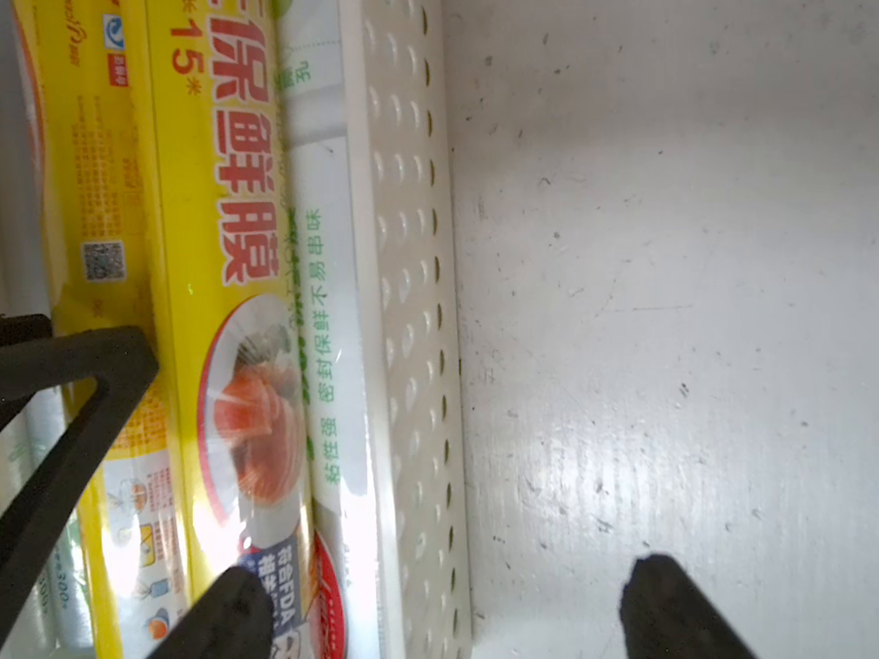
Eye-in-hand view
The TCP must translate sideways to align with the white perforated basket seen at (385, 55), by 16 mm left.
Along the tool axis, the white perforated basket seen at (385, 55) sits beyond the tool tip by 88 mm.
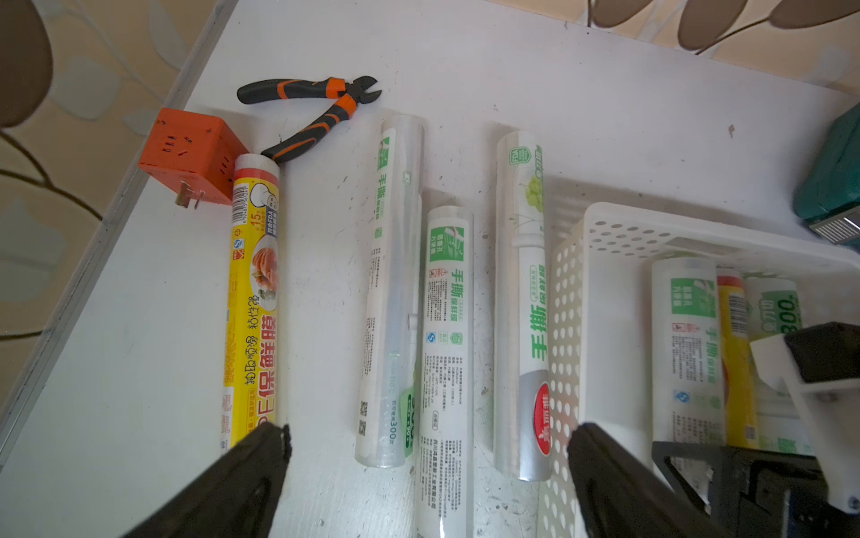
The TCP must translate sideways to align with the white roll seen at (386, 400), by 34 mm left.
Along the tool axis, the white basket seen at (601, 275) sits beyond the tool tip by 227 mm.
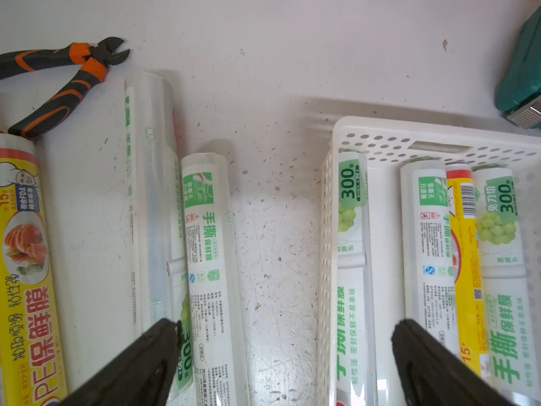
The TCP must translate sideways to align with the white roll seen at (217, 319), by 64 mm left.
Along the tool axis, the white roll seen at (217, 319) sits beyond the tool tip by 78 mm.
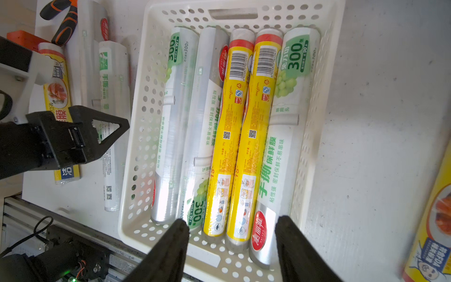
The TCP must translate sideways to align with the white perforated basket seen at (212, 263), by 26 mm left.
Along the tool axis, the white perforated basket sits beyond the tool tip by 62 mm.
